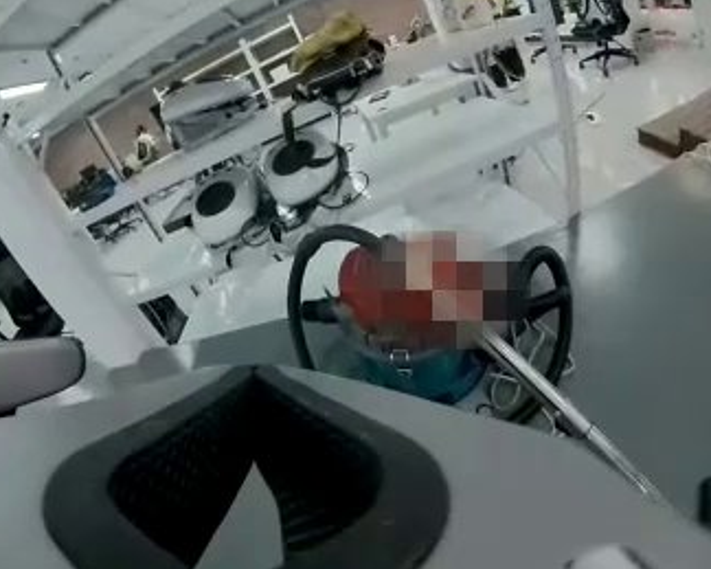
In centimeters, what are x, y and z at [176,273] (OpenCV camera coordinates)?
(-72.5, -2.1, 123.9)

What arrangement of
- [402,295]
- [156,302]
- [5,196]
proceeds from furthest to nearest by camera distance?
[156,302] > [5,196] > [402,295]

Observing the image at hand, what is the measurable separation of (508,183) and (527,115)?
0.606m

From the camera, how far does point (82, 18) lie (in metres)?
0.845

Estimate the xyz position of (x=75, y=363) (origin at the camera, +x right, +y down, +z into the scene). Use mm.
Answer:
(-109, 39, 106)

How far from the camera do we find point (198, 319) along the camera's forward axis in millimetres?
1698

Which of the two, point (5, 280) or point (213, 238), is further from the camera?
point (5, 280)

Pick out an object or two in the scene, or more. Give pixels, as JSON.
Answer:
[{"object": "wand", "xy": [573, 425]}]

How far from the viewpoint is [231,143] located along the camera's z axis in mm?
909

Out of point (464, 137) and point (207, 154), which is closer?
point (207, 154)

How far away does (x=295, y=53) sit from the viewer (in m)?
0.847

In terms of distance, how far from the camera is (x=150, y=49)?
2.234ft

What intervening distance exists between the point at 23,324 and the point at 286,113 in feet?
8.407

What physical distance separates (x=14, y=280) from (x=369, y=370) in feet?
8.426

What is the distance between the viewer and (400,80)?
887 millimetres

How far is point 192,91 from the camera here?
39.33 inches

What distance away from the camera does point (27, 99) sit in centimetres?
218.6

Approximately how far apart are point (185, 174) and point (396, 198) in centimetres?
71.9
